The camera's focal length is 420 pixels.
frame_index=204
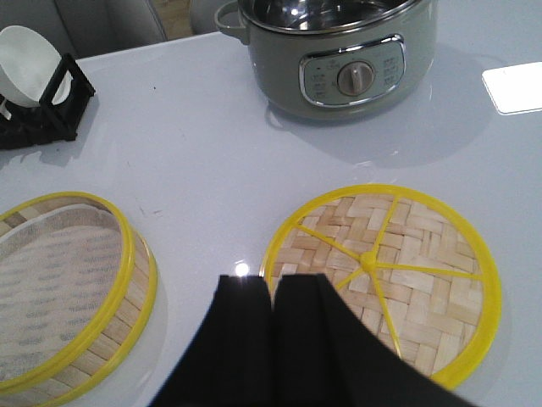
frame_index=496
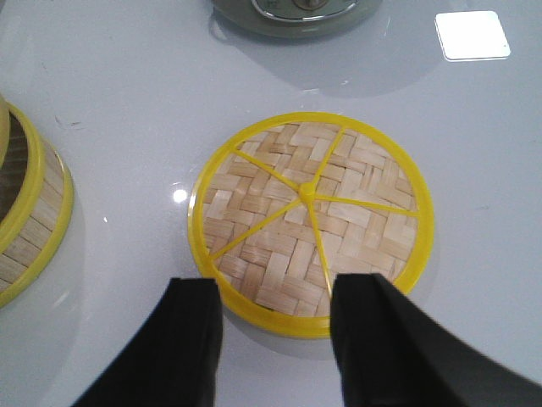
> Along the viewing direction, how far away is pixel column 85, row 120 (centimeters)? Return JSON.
{"answer_cm": 46.9}
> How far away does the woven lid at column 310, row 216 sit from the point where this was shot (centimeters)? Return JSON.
{"answer_cm": 35.5}
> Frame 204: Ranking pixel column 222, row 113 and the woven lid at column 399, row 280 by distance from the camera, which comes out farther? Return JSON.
{"answer": "pixel column 222, row 113"}
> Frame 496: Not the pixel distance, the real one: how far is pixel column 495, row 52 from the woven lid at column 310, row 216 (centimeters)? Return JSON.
{"answer_cm": 31.6}
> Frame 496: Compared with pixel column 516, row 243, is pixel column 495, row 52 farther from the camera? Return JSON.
{"answer": true}
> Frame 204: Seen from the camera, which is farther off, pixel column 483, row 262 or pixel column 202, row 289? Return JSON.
{"answer": "pixel column 202, row 289"}
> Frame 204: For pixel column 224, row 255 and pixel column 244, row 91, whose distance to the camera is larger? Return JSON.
{"answer": "pixel column 244, row 91"}
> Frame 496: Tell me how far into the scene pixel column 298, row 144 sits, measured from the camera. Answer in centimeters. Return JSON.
{"answer_cm": 40.1}
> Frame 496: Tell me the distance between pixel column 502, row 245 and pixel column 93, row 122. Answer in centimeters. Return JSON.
{"answer_cm": 43.1}
